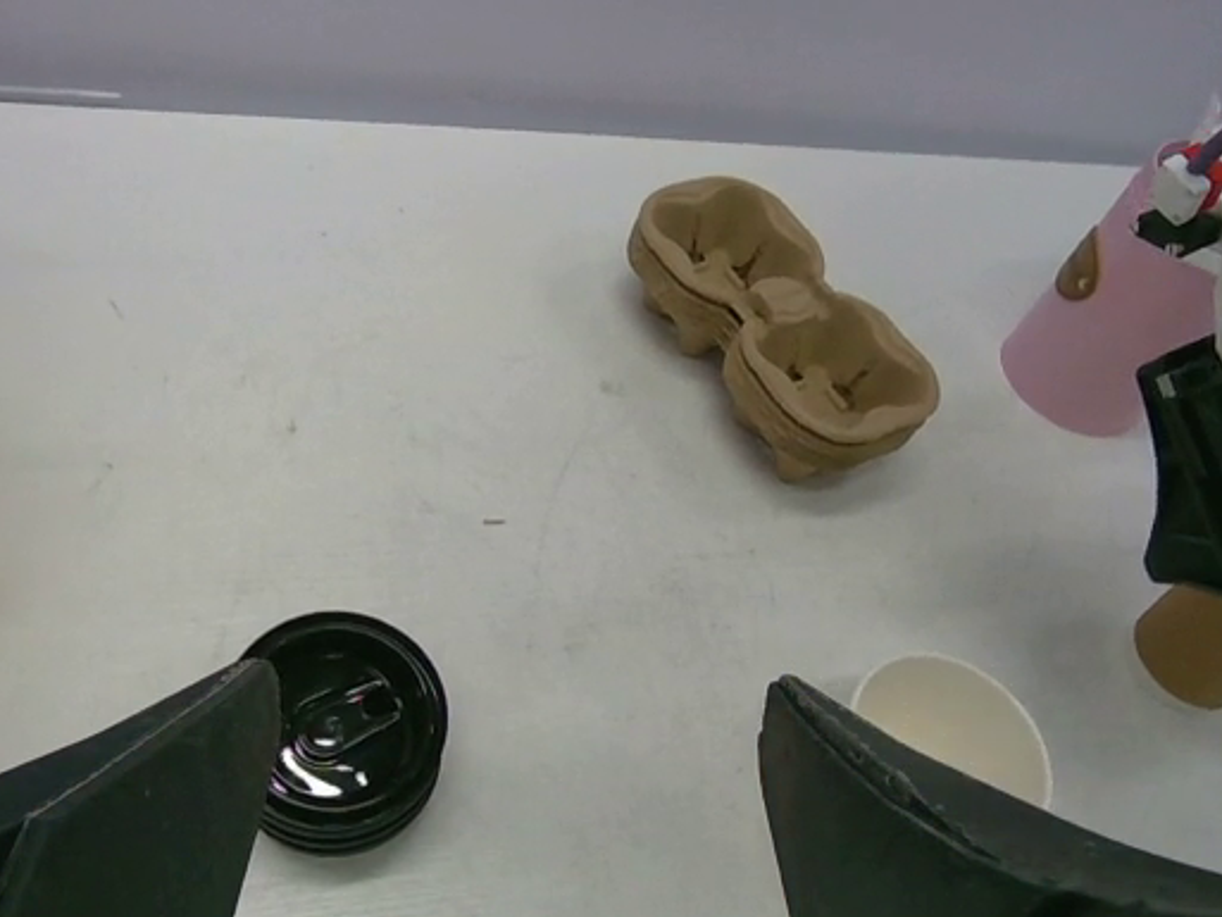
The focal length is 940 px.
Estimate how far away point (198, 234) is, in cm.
57.7
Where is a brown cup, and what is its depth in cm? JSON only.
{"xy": [1216, 653], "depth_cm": 48.9}
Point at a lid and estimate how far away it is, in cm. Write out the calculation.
Pixel: (365, 701)
Edges: (340, 613), (362, 848)
Span in the image = sqrt((362 - 340)^2 + (848 - 613)^2) = 236 px
True span ≈ 9.6 cm
Distance from the camera = focal length * true span / span in the image = 940 * 9.6 / 236 = 38.2 cm
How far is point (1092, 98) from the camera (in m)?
0.806
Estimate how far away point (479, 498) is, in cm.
51.3
